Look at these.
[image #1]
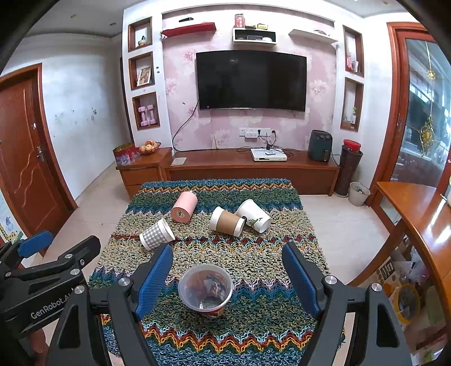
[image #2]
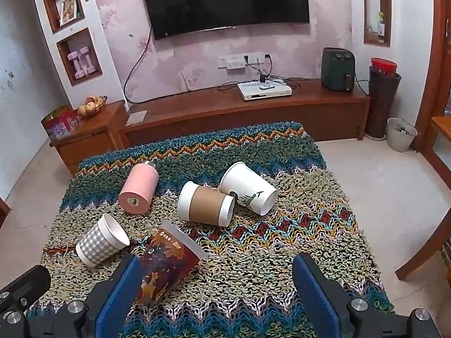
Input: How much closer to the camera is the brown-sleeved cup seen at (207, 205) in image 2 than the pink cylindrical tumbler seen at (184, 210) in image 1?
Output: 121 mm.
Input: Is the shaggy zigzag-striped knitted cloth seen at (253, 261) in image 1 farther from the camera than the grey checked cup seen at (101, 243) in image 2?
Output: Yes.
